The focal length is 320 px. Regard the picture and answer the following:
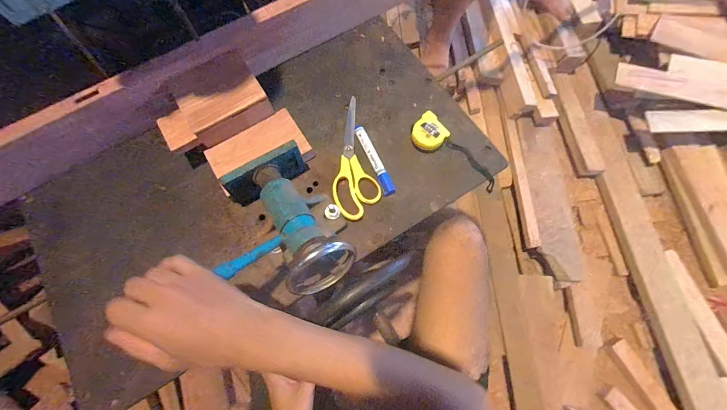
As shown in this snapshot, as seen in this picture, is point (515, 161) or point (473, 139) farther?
point (515, 161)

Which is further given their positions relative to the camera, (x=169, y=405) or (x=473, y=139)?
(x=169, y=405)

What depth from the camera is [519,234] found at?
3.612 feet

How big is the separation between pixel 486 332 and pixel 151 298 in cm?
100.6

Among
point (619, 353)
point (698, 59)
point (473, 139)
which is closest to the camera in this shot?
point (473, 139)

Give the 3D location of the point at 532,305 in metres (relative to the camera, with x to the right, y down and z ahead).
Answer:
(0.523, 0.311, 0.977)

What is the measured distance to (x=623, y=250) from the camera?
1100mm

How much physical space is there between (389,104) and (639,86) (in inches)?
44.17

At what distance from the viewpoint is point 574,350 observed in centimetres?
100.2

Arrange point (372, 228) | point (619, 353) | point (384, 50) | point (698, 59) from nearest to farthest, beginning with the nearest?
point (372, 228), point (384, 50), point (619, 353), point (698, 59)

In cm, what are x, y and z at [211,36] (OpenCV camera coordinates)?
(-24.6, -27.2, 51.0)

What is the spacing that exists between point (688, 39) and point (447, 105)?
3.851 ft

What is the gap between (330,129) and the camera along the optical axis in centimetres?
56.9

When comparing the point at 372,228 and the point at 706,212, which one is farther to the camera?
the point at 706,212

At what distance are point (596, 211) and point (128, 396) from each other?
1.386 m

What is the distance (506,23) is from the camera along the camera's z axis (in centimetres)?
129.3

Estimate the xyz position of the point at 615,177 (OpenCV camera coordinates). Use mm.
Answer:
(942, -101, 1182)

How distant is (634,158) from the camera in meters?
1.195

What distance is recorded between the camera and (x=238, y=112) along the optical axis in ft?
1.659

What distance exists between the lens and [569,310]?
3.396ft

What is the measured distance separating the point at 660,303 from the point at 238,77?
1372 mm

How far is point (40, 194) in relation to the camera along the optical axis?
0.550m

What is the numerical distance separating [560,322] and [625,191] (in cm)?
56.0
